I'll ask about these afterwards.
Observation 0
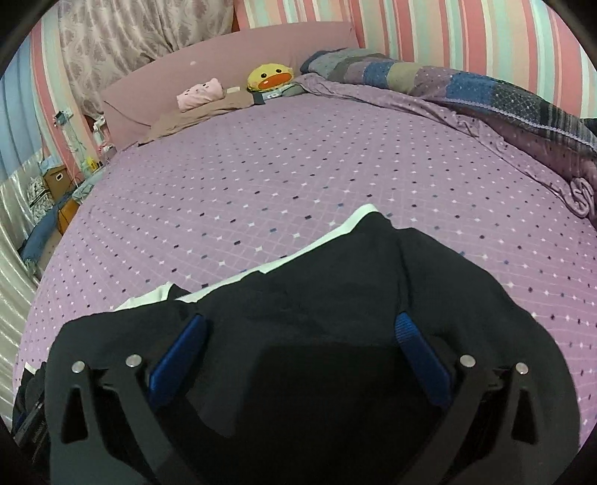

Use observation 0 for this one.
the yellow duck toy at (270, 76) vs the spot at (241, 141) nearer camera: The spot at (241, 141)
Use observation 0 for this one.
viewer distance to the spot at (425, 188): 0.321 m
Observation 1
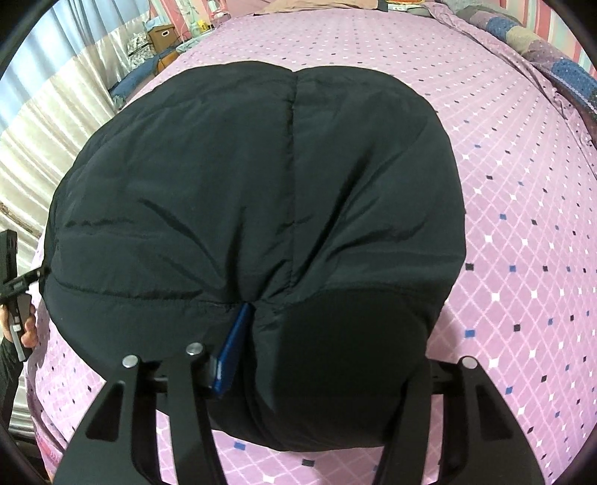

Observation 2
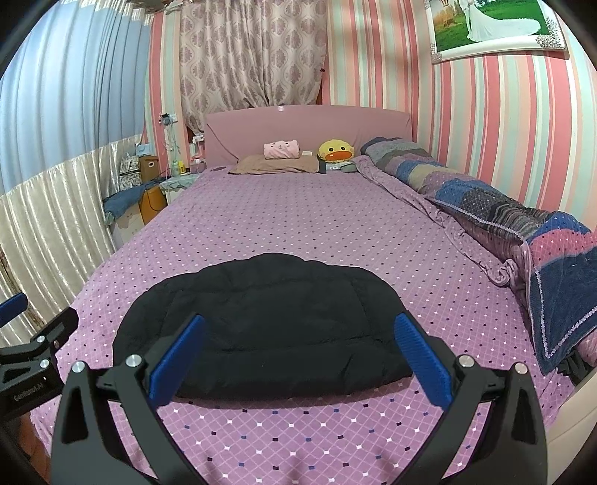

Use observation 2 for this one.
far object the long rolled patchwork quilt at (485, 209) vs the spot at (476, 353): The long rolled patchwork quilt at (485, 209)
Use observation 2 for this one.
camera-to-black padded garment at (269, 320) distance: 0.370 m
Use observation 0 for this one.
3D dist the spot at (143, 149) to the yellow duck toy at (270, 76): 0.830 m
